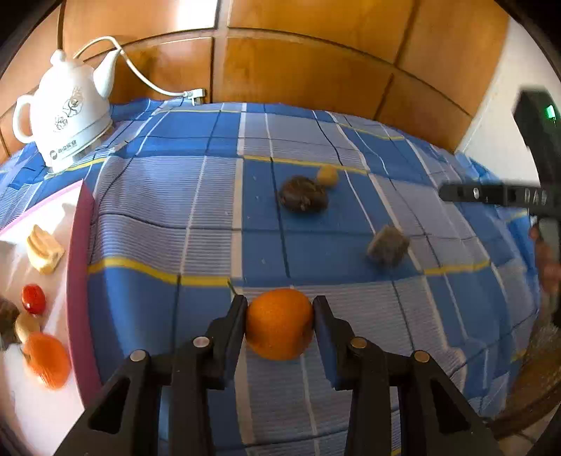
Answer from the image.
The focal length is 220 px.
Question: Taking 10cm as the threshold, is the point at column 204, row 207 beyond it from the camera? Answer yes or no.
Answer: Yes.

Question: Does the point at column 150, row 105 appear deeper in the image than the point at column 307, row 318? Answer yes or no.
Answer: Yes.

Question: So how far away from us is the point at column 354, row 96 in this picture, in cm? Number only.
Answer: 38.8

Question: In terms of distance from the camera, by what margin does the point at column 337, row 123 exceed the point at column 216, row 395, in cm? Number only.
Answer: 25.9

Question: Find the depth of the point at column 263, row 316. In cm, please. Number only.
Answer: 10.0

